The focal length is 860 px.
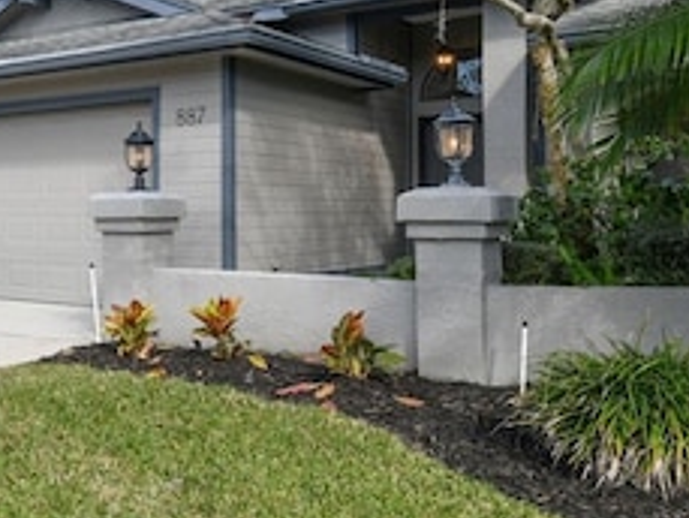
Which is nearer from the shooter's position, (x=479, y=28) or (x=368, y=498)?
(x=368, y=498)

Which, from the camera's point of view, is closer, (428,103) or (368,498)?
(368,498)

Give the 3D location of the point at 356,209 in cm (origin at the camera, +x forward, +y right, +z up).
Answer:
(1121, 8, 66)

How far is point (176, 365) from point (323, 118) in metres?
4.69

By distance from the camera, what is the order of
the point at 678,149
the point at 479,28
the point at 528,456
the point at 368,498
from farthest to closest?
the point at 479,28 > the point at 678,149 > the point at 528,456 > the point at 368,498

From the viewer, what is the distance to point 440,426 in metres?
5.35

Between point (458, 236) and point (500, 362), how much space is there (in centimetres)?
93

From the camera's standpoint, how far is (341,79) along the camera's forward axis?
10382mm

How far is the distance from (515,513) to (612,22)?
3.85 meters

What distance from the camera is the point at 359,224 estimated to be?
444 inches

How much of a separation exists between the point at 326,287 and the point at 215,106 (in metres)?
2.95

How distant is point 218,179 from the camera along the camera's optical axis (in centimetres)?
891

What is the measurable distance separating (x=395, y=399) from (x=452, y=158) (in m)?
1.86

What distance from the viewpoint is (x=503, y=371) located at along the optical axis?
20.8 ft

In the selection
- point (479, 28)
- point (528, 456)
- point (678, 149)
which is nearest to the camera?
point (528, 456)

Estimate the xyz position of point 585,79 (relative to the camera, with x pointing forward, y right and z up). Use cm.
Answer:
(543, 140, 110)

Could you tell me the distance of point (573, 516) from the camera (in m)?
4.10

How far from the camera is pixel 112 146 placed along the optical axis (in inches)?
381

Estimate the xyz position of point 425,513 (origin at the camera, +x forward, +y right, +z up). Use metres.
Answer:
(3.93, 0.32, -1.09)

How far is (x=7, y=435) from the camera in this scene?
4.66 metres

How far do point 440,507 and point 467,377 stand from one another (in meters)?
2.36

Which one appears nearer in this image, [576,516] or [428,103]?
[576,516]

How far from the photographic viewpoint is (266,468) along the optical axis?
4354 millimetres
